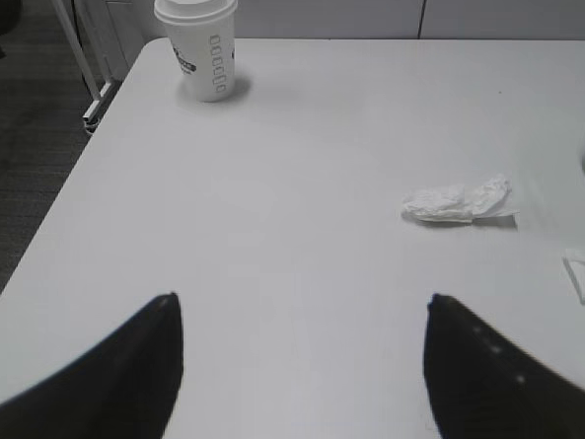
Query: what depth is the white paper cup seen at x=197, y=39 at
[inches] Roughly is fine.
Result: 20 in
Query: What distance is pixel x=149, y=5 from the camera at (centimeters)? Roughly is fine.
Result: 65 cm
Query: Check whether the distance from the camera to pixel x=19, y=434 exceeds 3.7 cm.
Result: yep
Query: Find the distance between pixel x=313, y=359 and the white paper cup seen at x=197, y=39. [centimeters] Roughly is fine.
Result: 35 cm
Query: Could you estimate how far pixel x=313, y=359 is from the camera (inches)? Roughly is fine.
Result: 15 in
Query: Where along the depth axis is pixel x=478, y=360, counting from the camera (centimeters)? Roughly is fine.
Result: 9 cm
